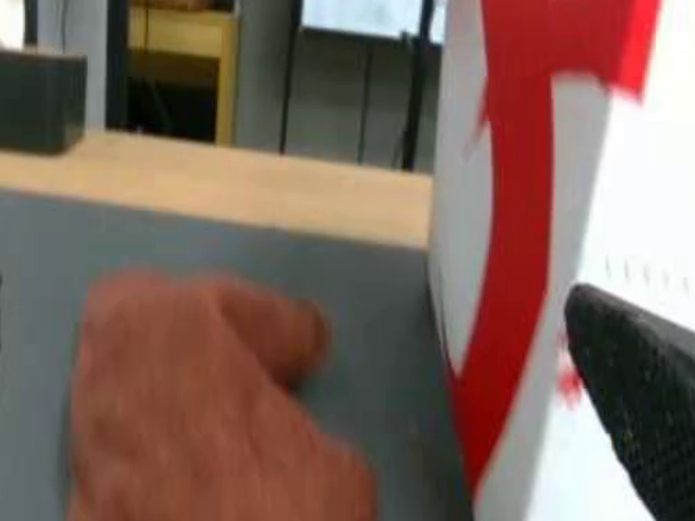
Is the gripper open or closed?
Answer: Only one black finger is clearly visible at the right edge, so it isn't possible to tell whether the gripper is open or closed.
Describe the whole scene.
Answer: A blurry reddish-brown object with a soft look rests on a grey surface, next to a large white object with bold red markings. A black gripper finger reaches in from the right edge. Behind them are a strip of light wood and a room with dark poles and other furnishings.
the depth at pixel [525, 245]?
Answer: About 23.9 cm from the camera.
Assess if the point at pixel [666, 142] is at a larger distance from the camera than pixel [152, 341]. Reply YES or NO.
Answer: NO
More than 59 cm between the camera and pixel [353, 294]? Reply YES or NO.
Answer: NO
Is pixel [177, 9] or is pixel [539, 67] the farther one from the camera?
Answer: The more distant is pixel [177, 9].
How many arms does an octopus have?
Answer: An octopus has eight arms.
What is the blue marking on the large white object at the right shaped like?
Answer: The marking on that white object is red, not blue, and it looks like a broad curving band.
